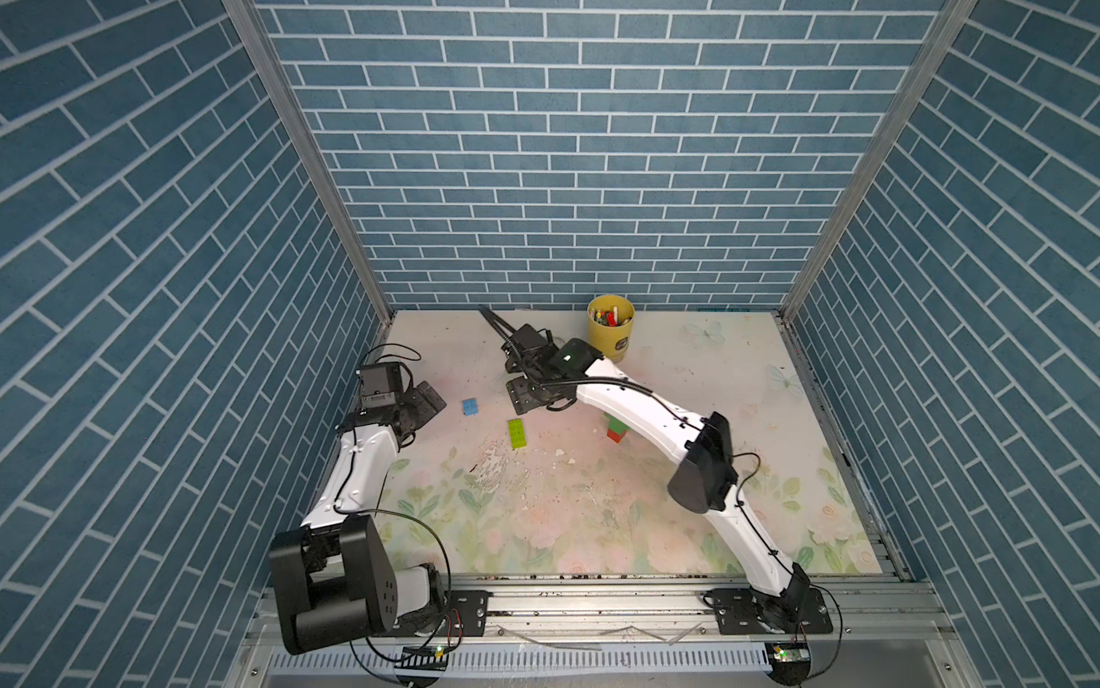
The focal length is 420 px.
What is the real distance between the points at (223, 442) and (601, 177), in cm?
87.2
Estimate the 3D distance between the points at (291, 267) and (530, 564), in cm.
75.9
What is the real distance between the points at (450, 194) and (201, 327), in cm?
55.1
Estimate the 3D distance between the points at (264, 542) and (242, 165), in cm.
67.2
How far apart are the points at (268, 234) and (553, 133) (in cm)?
58.6
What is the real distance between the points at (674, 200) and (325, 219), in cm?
81.9
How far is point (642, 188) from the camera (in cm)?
97.3
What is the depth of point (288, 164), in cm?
85.7
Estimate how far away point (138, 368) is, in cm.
54.5
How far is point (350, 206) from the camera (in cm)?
100.3
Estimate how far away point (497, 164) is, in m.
0.93
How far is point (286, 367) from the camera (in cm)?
83.8
